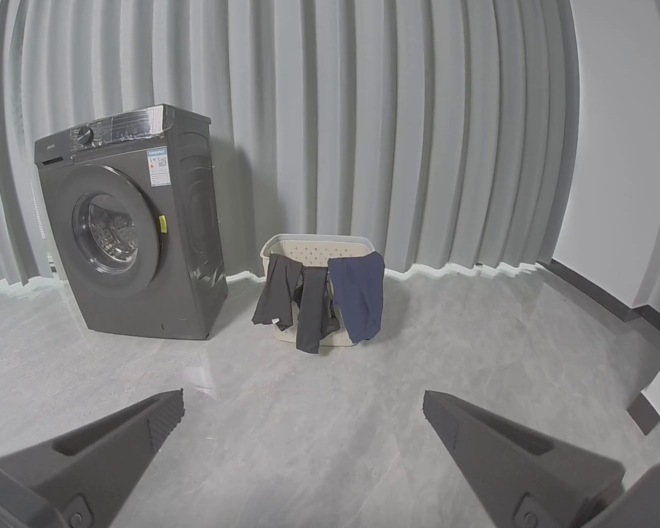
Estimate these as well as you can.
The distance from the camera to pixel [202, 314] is 880 mm.
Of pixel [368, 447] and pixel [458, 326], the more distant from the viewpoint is pixel [458, 326].
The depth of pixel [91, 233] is 720 mm.
